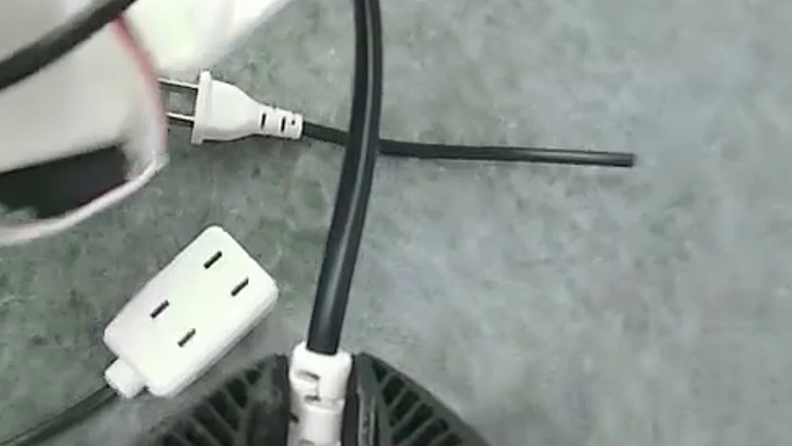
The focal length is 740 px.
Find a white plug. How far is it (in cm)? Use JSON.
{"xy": [209, 298], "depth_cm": 23.8}
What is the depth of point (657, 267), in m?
0.318
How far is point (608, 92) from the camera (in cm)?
35.1
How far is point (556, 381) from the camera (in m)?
0.282
